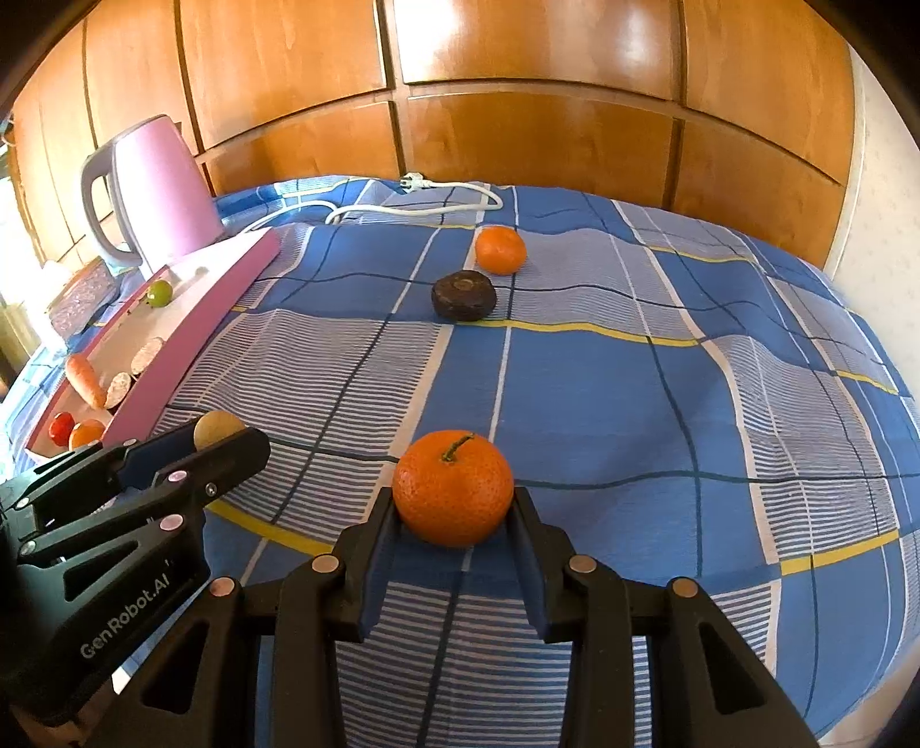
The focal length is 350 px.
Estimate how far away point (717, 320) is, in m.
0.202
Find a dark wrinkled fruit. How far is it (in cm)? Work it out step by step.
Location: (461, 297)
Edges: (433, 304), (494, 289)
Apparent size = √((494 - 433)² + (304 - 289)²) = 63 px
Physical size ≈ 3.8 cm
Depth = focal length × physical size / apparent size = 350 × 3.8 / 63 = 21.1 cm
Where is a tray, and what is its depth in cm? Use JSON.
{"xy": [206, 279], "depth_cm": 30.3}
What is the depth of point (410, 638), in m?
0.096
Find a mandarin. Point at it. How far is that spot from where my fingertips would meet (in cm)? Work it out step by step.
Where the fingertips would meet: at (455, 498), depth ≈ 12.9 cm
Mandarin: at (452, 481), depth ≈ 9.7 cm
Forward = object depth - fingertip depth = 9.7 - 12.9 = -3.2 cm
Right of the fingertips ≈ -0.1 cm
Down from the fingertips ≈ -1.4 cm
Straight-line distance = √(forward² + right² + down²) = √((-3.2)² + (-0.1)² + (-1.4)²) = 3.5 cm
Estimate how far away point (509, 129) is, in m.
0.356
